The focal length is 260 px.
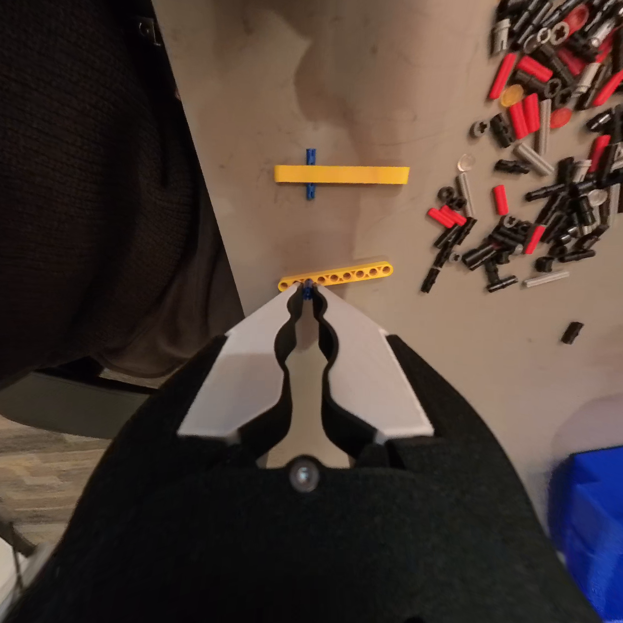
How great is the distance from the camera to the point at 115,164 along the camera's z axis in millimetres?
174

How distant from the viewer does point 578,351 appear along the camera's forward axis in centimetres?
18.6

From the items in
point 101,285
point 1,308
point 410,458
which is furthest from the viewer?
point 101,285

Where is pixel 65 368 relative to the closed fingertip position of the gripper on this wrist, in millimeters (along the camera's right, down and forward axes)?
(-298, 83, 163)

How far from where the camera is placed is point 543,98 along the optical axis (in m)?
0.125

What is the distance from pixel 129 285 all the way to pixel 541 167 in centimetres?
29.7

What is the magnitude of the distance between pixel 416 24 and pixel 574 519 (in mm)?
371

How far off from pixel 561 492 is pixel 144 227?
452 mm

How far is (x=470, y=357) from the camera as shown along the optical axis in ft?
0.632

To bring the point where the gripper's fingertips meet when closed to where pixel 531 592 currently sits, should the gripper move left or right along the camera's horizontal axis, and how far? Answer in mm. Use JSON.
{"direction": "right", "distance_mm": 33}

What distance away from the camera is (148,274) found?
233 mm

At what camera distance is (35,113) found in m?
0.134

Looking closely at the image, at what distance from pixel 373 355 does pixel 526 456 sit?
25.6cm

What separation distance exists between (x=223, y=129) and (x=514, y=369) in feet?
0.817

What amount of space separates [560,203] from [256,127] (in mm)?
168

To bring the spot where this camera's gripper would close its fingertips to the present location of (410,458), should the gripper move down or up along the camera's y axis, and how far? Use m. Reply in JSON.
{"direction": "down", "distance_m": 0.048}

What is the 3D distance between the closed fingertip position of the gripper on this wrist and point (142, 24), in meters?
0.197

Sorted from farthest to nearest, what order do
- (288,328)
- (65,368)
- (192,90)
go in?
(65,368)
(192,90)
(288,328)

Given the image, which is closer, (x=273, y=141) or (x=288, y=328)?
(x=288, y=328)

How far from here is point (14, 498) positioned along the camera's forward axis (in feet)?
5.370

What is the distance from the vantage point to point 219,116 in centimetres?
13.5

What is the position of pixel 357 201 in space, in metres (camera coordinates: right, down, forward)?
(0.026, -0.064, 0.150)

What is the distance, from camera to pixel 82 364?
13.01 inches

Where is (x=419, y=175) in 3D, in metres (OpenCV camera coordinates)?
(0.059, -0.075, 0.143)

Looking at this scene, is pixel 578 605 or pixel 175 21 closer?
pixel 578 605

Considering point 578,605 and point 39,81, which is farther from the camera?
point 39,81

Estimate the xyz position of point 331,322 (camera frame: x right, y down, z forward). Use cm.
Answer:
(0.8, 0.4, 10.4)
